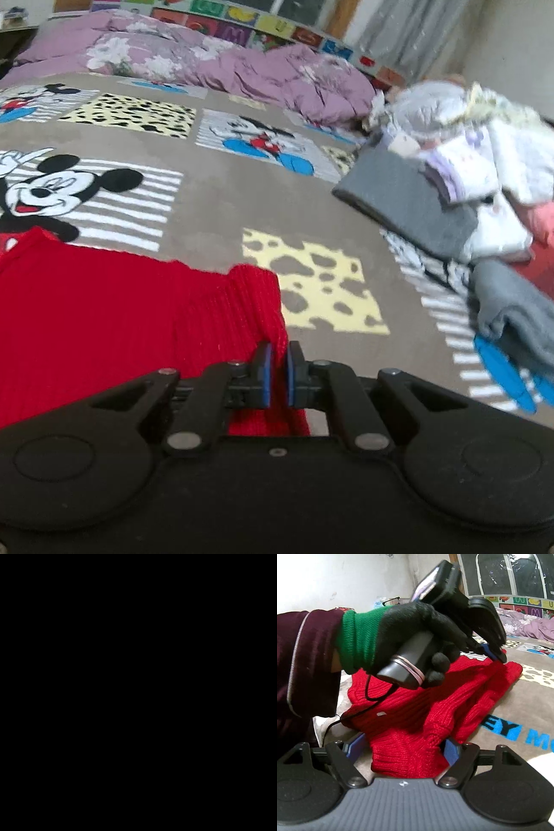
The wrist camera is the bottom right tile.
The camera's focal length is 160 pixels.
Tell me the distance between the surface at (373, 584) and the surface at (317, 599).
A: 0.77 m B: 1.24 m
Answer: A
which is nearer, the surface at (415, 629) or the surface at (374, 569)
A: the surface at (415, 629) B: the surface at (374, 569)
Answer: A
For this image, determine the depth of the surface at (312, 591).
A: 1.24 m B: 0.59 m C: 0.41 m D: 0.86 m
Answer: A
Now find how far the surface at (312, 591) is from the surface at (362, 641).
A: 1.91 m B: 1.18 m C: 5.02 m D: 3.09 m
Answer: A
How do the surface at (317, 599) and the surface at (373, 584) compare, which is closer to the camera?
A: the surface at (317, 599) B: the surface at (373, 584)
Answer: A
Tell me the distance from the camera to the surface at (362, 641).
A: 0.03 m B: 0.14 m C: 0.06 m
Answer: B
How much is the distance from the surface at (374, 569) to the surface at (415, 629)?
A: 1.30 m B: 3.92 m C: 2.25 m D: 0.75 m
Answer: C
